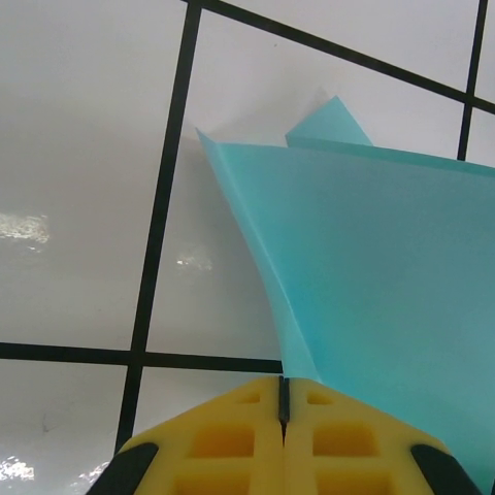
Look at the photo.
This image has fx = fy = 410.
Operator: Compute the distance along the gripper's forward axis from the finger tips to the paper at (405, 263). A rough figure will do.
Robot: 4 cm
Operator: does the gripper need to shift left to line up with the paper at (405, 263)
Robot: No
